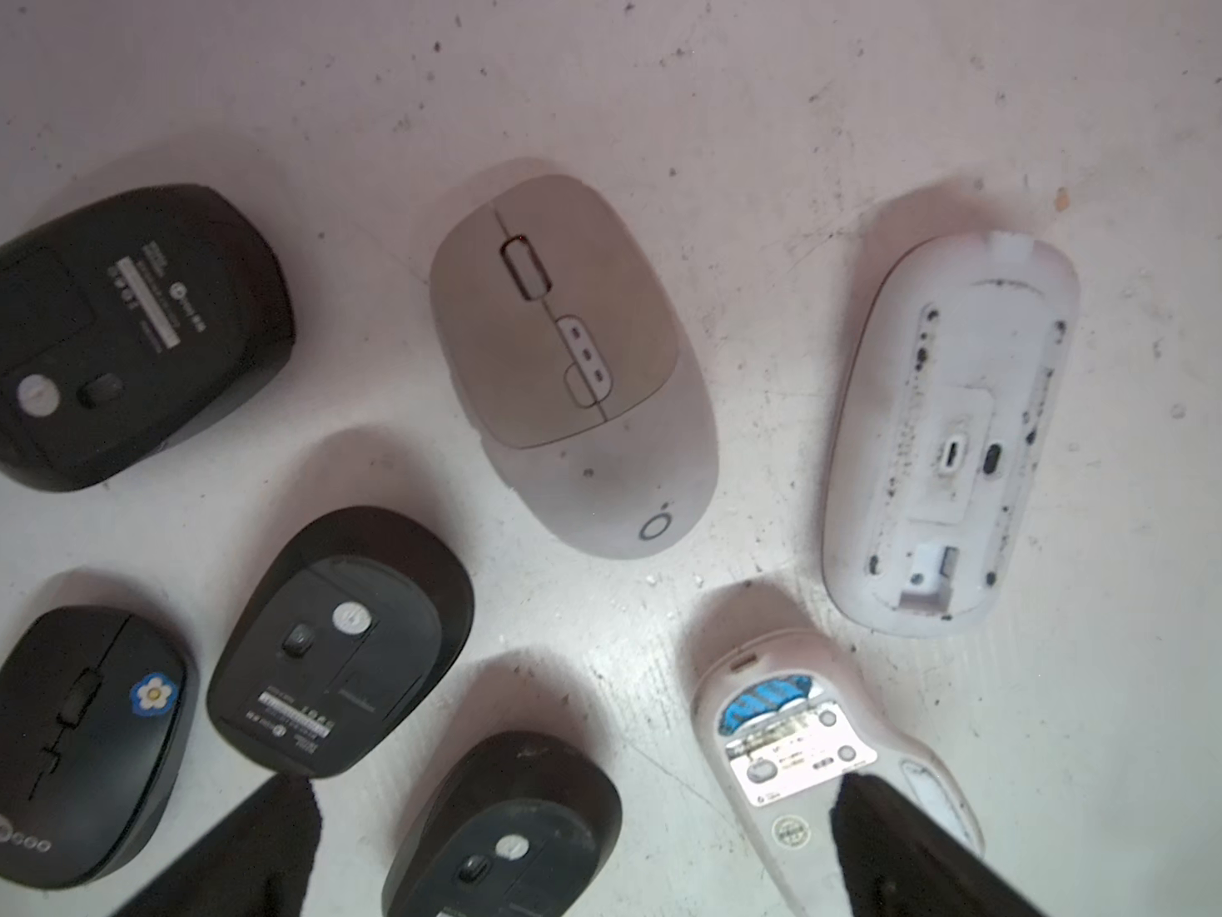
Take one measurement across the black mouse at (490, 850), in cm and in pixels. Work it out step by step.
Actual size ≈ 5.7 cm
Edges: (427, 804), (567, 907)
Apparent size = √((567 − 427)² + (907 − 804)²) = 174 px
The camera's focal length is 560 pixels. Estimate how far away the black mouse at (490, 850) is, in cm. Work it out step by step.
Distance = focal length × actual size ÷ apparent size = 560 × 5.7 ÷ 174 = 18.3 cm
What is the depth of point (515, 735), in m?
0.185
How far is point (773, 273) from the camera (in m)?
0.172
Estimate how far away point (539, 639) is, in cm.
19.6
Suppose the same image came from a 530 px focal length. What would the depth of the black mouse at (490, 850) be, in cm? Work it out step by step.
Distance = focal length × actual size ÷ apparent size = 530 × 5.7 ÷ 174 = 17.4 cm
